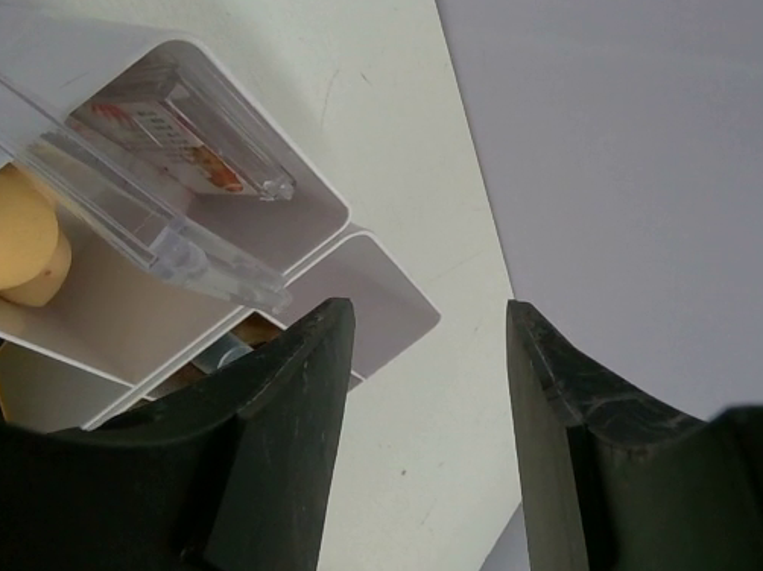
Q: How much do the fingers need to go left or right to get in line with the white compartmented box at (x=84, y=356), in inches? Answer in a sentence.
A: The lateral offset of the white compartmented box at (x=84, y=356) from the gripper fingertips is 5.1 in to the left.
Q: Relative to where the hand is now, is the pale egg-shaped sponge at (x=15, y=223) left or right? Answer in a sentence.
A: In the photo, the pale egg-shaped sponge at (x=15, y=223) is found to the left of the gripper.
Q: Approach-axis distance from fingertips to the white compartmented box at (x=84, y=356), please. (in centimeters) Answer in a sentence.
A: The gripper's remaining advance to be level with the white compartmented box at (x=84, y=356) is 2.4 cm.
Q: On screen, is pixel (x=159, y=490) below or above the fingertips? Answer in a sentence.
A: Pixel (x=159, y=490) appears below the fingertips in the camera image.
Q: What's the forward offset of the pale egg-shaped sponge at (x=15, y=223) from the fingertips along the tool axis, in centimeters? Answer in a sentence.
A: The fingertips would draw even with the pale egg-shaped sponge at (x=15, y=223) after a forward move of 4.4 cm.
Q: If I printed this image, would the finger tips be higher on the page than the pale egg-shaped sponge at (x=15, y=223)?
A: No.
